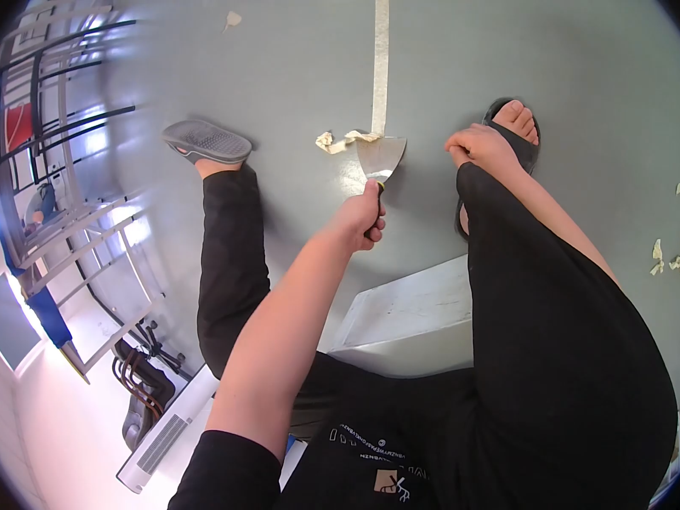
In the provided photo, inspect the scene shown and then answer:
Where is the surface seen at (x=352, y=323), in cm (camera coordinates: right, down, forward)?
(2.6, 14.8, 55.4)

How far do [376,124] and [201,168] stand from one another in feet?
1.385

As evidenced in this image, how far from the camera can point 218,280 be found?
0.502 metres

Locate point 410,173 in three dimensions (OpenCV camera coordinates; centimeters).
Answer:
(13.5, -15.6, 47.1)

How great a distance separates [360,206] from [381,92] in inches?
8.79

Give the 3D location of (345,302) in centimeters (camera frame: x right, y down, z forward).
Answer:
(1.5, 12.2, 66.2)

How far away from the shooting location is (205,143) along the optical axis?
19.84 inches

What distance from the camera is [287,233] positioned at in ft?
2.048

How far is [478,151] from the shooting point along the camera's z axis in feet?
0.925

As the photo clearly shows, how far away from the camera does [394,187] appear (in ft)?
1.655

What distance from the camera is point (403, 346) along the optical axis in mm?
408

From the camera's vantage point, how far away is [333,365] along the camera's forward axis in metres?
0.469

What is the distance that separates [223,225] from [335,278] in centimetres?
32.7

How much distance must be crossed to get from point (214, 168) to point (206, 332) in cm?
37.2

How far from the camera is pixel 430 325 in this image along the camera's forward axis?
0.391 meters

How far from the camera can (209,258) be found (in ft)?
1.709

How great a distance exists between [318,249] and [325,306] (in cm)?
7.1
